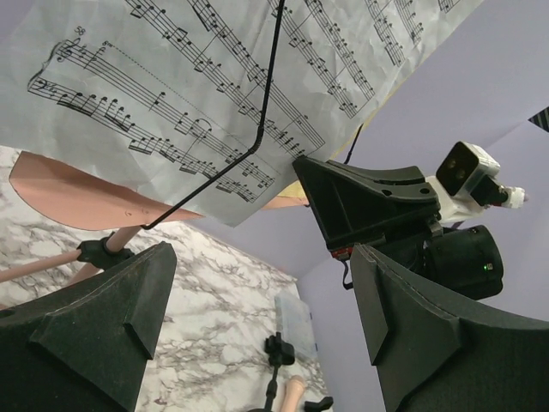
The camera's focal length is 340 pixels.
Input: Which side of the pink leg at (124, 235) is its near side to the gripper, left or right, as the camera sees it?
Options: right | left
Output: right
Input: A helper must lay a rope straight from the camera to one object. Which requires the longest rope, the pink leg at (124, 235) or the white page at (135, 92)?
Options: the white page | the pink leg
Output: the pink leg
Input: If a marble started at the white page at (135, 92) and rolled straight toward the left edge of the photo, would it cross the photo's centre line?
Options: yes | no
Output: no
